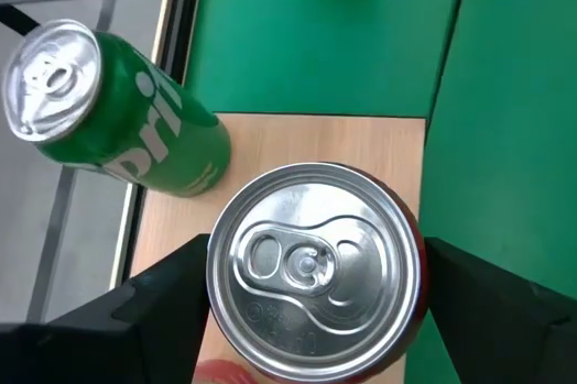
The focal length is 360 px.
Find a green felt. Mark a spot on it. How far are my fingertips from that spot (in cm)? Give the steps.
Where the fingertips would meet: at (319, 251), depth ≈ 11.0 cm
Green felt: at (303, 50), depth ≈ 30.7 cm
Forward = object depth − fingertip depth = 30.7 − 11.0 = 19.7 cm
Right of the fingertips ≈ 0.5 cm
Down from the fingertips ≈ -13.9 cm
Total distance = √(forward² + right² + down²) = √(19.7² + 0.5² + (-13.9)²) = 24.1 cm
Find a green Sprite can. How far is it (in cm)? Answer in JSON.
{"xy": [98, 108], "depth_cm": 14.6}
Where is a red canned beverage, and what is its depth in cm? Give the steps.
Pixel: (318, 274)
Edge pixels: (207, 272), (425, 272)
Size in pixels = 425 − 207 = 218 px
Real size ≈ 5.3 cm
Distance from the camera = focal length × real size / size in pixels = 360 × 5.3 / 218 = 8.8 cm
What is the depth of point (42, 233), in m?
1.42
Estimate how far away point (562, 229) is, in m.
0.23
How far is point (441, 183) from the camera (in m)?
0.26
